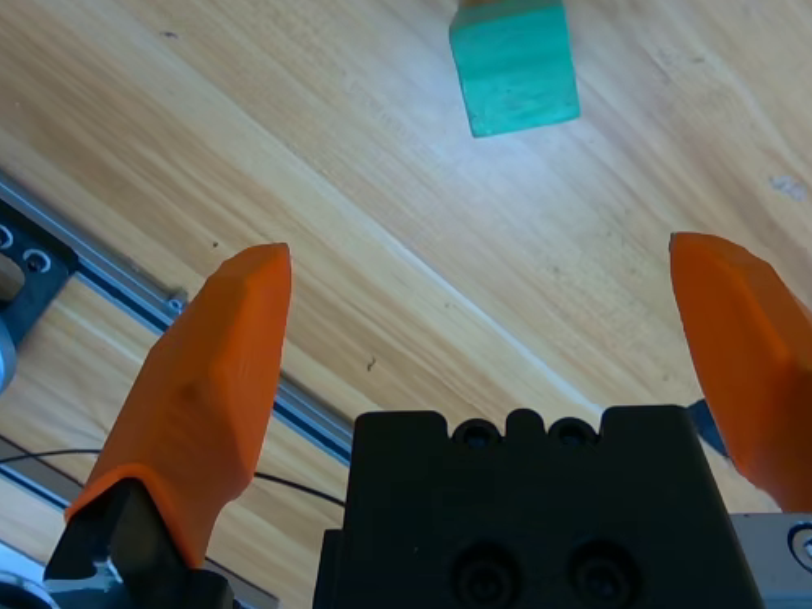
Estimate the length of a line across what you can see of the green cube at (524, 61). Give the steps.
Real size ≈ 3.9 cm
Edges: (459, 75), (570, 52)
Size in pixels = sqrt((570 - 459)^2 + (75 - 52)^2) = 113 px
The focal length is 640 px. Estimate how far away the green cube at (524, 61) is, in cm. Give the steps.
Distance = focal length * real size / size in pixels = 640 * 3.9 / 113 = 22.1 cm
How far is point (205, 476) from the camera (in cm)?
9.4
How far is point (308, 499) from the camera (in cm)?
41.5
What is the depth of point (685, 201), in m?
0.28
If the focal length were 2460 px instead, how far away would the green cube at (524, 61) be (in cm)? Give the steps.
Distance = focal length * real size / size in pixels = 2460 * 3.9 / 113 = 84.9 cm
